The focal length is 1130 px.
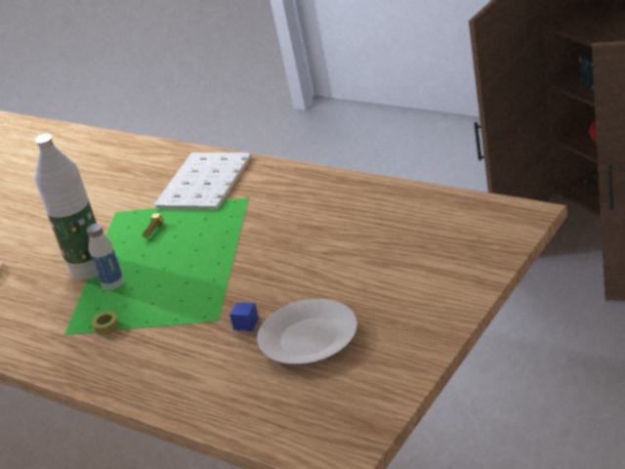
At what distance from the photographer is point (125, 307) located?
7.295ft

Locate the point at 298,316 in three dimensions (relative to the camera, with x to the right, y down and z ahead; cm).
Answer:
(-2.6, 15.0, 208.6)

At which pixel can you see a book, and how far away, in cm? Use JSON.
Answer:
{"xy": [203, 181], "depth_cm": 255.7}

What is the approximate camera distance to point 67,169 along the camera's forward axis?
2.217 metres

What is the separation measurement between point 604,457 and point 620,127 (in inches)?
30.25

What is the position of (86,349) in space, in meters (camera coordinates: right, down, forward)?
(-0.426, 0.216, 2.135)

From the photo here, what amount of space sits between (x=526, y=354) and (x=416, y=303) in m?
0.886

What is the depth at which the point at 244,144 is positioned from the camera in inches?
159.98

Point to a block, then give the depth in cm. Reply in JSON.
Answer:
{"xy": [244, 317], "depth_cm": 207.0}

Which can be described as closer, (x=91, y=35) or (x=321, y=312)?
(x=321, y=312)

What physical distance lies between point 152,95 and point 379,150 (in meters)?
1.150

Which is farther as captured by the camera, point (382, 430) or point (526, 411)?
point (526, 411)

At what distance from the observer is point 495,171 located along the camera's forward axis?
3067 mm

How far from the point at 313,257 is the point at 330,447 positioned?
0.538 meters

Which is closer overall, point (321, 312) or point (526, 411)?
point (321, 312)

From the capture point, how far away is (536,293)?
10.022 ft

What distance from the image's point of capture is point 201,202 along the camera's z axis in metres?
2.480

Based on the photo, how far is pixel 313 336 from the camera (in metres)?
2.035

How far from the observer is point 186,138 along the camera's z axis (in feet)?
13.730
